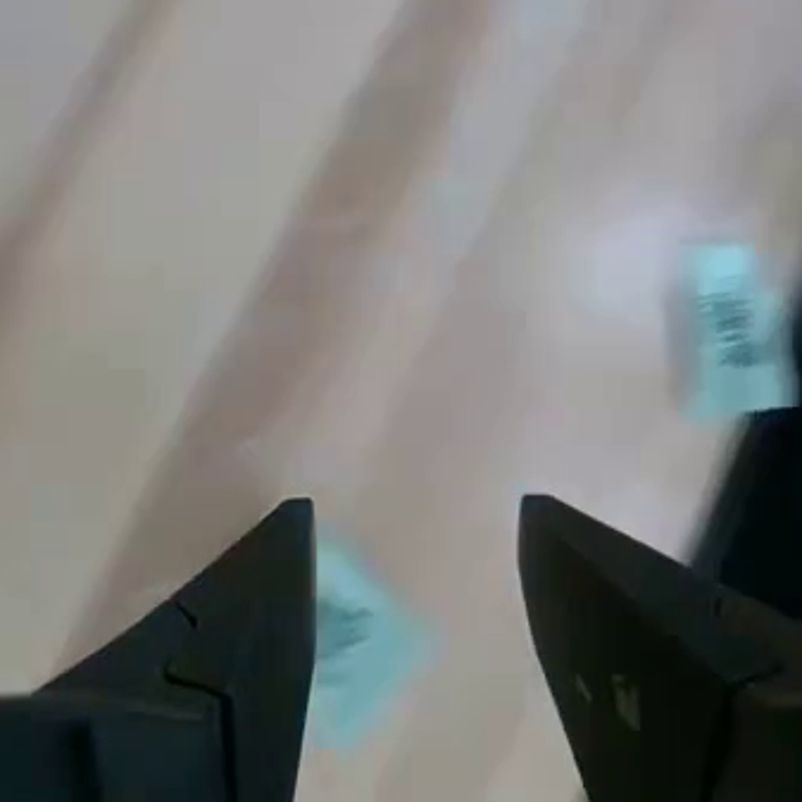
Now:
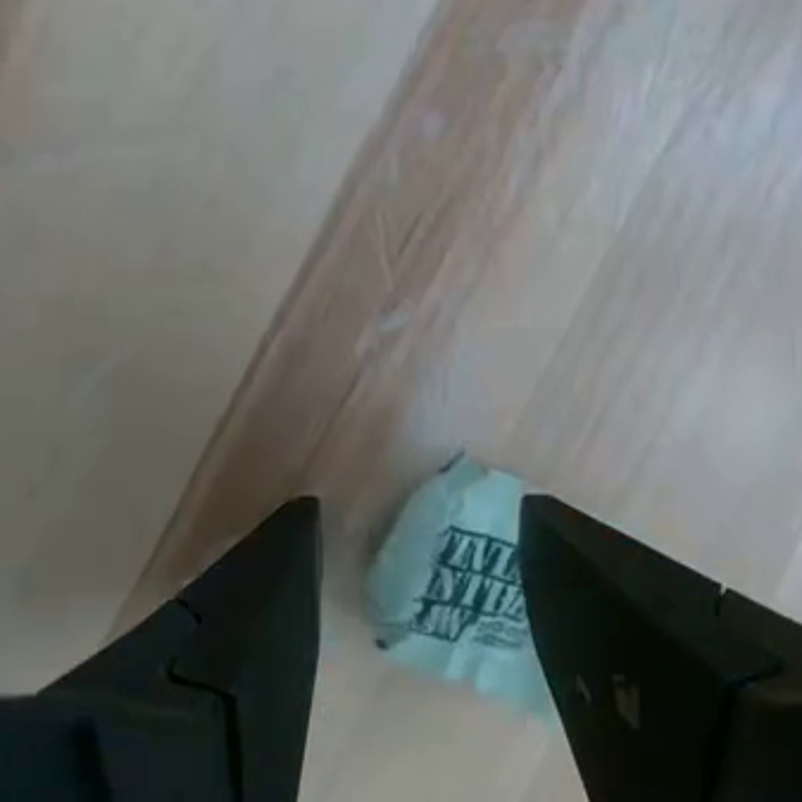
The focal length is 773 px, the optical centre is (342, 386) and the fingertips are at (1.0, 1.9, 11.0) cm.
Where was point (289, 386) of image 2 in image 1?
[180, 485]
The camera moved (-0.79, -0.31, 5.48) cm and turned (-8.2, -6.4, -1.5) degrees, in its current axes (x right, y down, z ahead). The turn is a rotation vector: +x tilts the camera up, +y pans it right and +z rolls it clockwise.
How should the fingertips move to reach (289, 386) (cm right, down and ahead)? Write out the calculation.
In image 1: (180, 485)
Lens distortion: small
Corrected for the turn = (180, 485) rotated by (8.2, 6.4, 1.5) degrees = (268, 370)
Disparity in x = 268 - 289 = -21 px
Pixels from centre = 268 - 342 = -74 px
Depth = (focal length * move right - pixels from centre * move ahead) / disparity = (773 * (-0.79) - (-74) * 5.48) / (-21) = (-610.67 - (-405.52)) / (-21) = -205.15 / (-21) = 9.8 cm
Right of the camera = (x - centre x) * depth / focal length = (289 - 342) * 9.8 / 773 = -0.7 cm
Down from the camera = (y - centre y) * depth / focal length = (386 - 386) * 9.8 / 773 = 0.0 cm
Offset = (right, down, depth) - fingertips = (-0.7, 0.0, 9.8) - (1.0, 1.9, 11.0) = (-1.7, -1.9, -1.2) cm
Is that point where the fingertips would close? no
